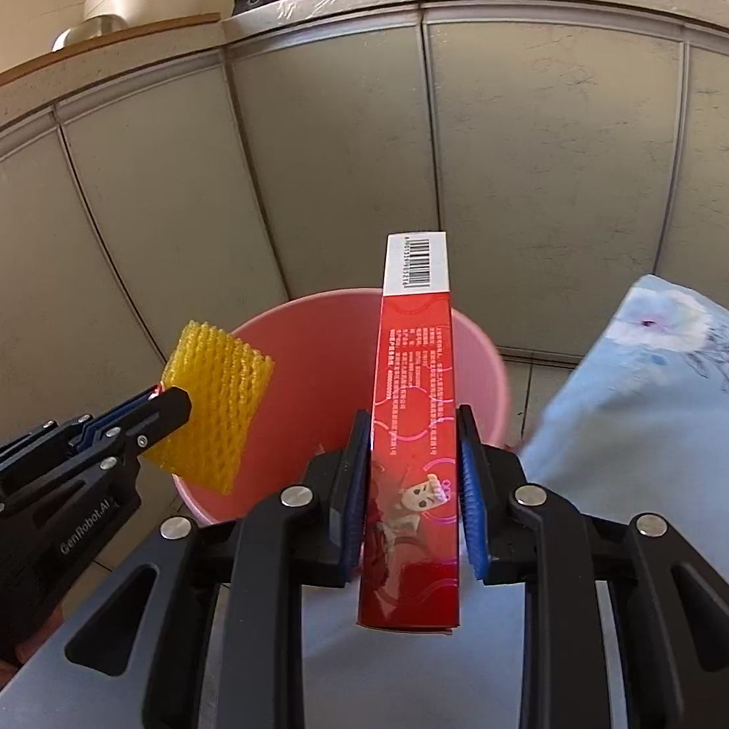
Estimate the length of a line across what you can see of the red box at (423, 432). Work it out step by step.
Real size ≈ 2.2 cm
Edge pixels: (372, 432), (455, 432)
Size in the image = 455 - 372 = 83 px
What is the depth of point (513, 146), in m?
0.589
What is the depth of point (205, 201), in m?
0.652
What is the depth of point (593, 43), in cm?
44.4
